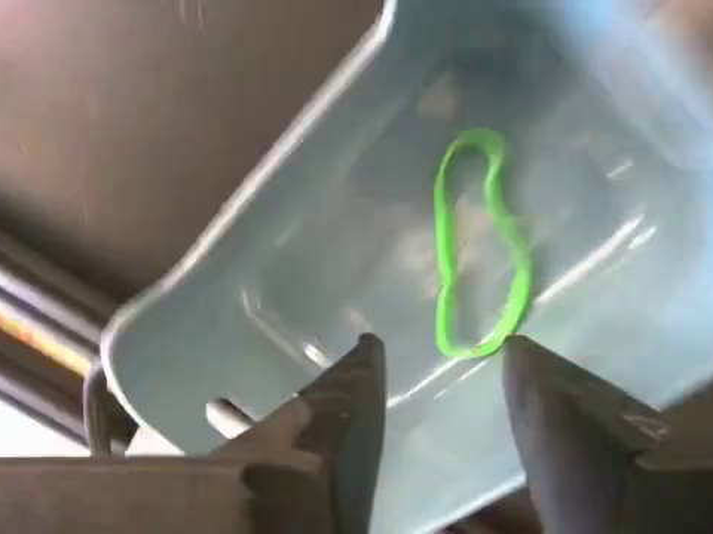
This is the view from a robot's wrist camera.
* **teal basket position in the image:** <294, 282>
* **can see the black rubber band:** No
